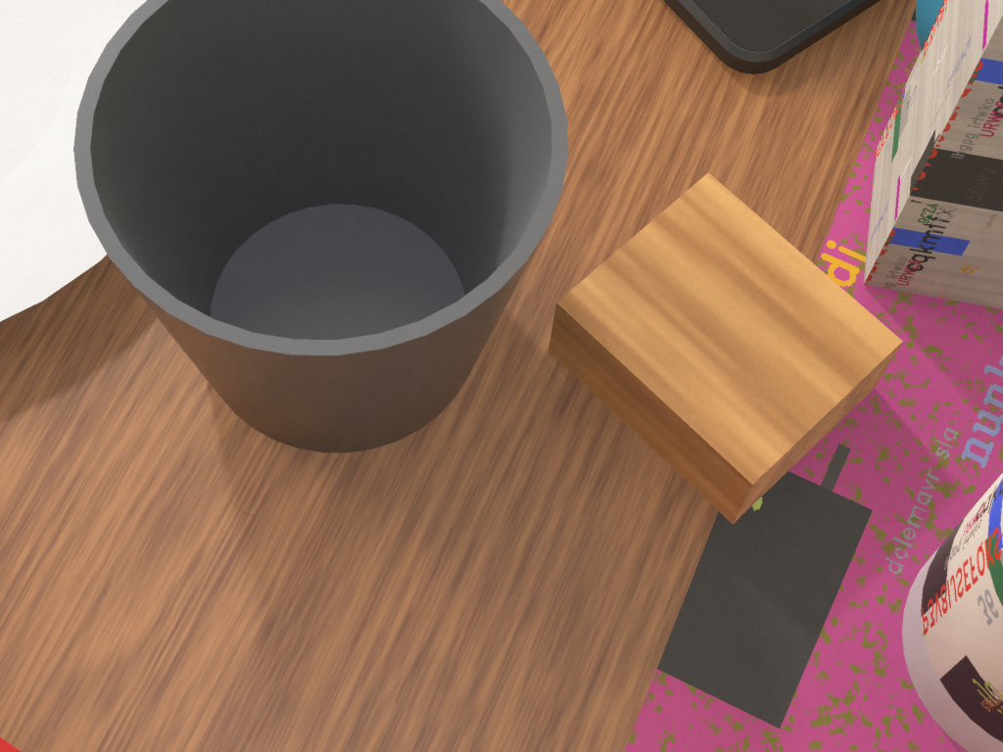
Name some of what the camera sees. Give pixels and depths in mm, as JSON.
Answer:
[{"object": "cup", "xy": [324, 197], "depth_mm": 386}]

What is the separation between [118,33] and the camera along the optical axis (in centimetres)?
31.7

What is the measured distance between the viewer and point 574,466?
1.208 feet

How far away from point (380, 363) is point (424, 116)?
0.254 feet

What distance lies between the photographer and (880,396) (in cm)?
37.9

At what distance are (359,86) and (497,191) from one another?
3.8 centimetres

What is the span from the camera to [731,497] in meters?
0.355

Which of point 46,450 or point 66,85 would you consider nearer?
point 46,450

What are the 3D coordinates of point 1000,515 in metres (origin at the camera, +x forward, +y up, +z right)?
(0.297, -0.024, 0.088)

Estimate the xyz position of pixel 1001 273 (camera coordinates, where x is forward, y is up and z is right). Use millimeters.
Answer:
(375, 23, 111)

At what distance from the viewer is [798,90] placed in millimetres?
412

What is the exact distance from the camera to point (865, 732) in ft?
1.138

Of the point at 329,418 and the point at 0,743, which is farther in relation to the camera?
the point at 329,418

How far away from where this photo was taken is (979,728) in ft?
1.096

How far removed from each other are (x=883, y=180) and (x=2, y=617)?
216mm

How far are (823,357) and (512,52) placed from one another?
0.305ft

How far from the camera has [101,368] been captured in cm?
37.2
